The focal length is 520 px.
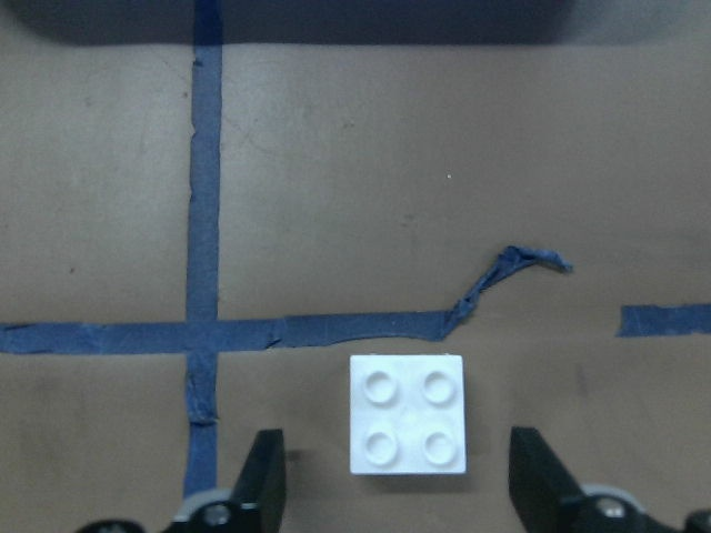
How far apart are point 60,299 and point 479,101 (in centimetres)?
15.5

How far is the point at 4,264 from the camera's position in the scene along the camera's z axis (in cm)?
16.8

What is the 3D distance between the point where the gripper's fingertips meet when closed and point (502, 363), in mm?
44

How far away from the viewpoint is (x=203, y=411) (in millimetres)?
161

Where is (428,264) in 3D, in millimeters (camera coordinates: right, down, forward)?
(23, -1, 170)

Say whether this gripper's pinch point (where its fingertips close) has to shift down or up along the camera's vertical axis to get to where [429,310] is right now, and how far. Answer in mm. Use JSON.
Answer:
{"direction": "up", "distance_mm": 43}

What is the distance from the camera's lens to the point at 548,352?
0.166 meters

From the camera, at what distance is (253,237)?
17.1 centimetres

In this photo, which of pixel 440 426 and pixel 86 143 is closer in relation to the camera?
pixel 440 426

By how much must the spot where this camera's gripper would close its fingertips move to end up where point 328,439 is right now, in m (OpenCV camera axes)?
(-0.021, -0.004, 0.000)

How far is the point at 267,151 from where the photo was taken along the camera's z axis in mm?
176

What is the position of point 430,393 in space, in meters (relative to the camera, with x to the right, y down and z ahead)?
(0.020, 0.035, 0.143)

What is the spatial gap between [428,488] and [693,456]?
8.4 centimetres

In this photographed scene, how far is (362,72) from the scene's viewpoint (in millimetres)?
181

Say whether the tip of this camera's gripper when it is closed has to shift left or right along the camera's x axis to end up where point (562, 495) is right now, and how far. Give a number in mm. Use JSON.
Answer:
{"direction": "right", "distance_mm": 34}

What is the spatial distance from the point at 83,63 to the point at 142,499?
147 mm

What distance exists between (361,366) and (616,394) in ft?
0.276

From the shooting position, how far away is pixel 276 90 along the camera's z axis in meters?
0.180

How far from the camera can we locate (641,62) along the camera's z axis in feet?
0.601

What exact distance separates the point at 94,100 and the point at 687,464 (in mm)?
228

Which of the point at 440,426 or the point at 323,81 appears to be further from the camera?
the point at 323,81

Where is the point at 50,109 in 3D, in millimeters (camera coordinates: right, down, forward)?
(-106, -54, 177)

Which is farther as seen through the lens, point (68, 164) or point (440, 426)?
point (68, 164)

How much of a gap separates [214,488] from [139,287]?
6.8 cm

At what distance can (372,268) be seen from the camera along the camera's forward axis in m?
0.170
